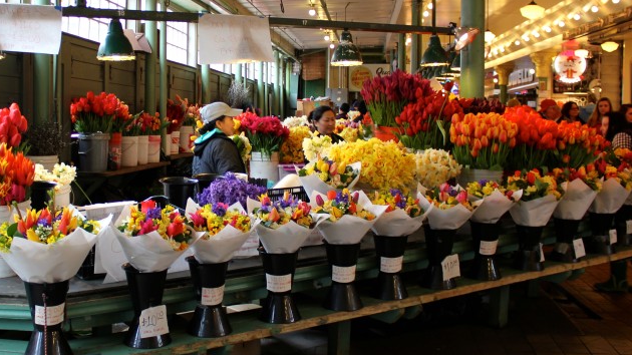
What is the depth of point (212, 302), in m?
2.32
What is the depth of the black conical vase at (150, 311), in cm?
219.9
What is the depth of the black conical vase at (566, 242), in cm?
349.0
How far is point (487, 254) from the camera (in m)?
3.14
